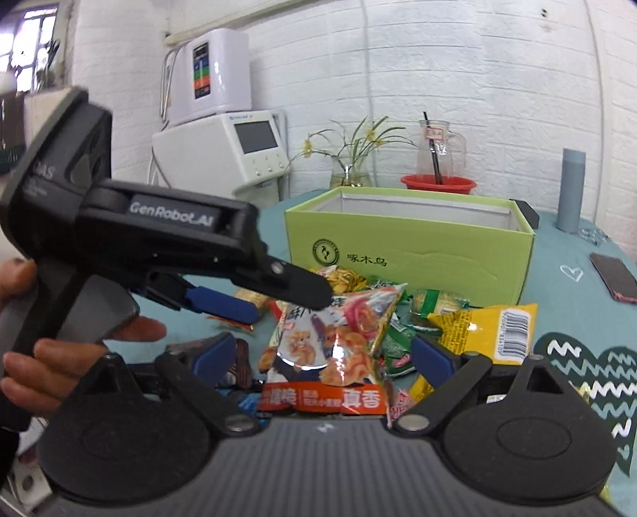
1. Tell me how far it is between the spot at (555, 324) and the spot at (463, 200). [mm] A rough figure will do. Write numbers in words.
Two hundred twenty-five millimetres
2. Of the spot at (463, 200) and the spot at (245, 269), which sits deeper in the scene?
The spot at (463, 200)
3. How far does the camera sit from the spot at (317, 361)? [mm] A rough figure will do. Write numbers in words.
One hundred sixty-two millimetres
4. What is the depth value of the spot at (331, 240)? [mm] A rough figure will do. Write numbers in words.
Three hundred forty-three millimetres
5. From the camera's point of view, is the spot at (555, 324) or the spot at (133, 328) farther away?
The spot at (555, 324)
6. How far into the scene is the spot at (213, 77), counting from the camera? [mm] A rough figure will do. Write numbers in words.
Six hundred ninety-one millimetres
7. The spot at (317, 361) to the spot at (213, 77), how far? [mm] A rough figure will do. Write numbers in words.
Eight hundred sixty-seven millimetres
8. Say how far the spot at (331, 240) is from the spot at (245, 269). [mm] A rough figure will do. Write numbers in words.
Two hundred thirty millimetres
